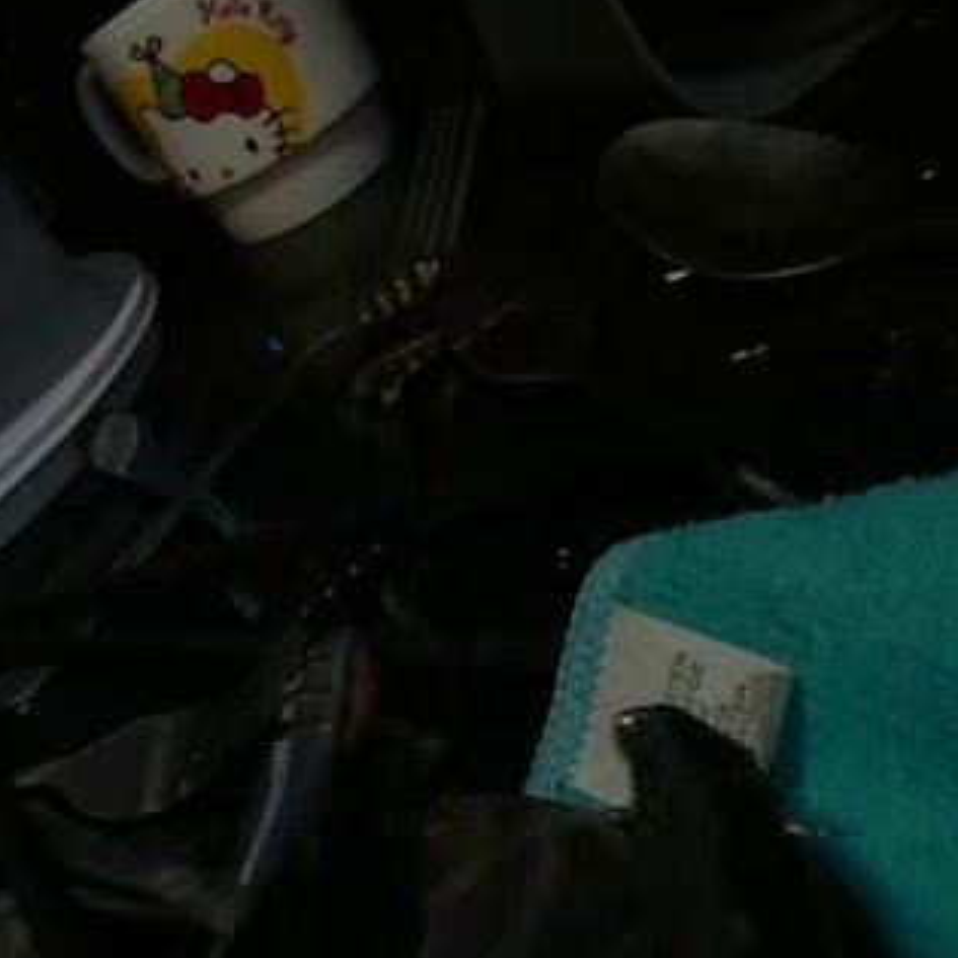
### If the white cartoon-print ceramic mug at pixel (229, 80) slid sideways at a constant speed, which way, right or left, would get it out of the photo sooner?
left

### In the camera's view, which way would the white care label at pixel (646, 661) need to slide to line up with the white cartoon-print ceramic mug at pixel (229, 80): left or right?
left

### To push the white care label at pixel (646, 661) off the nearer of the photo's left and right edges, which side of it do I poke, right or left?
left

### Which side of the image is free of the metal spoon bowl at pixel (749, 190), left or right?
left

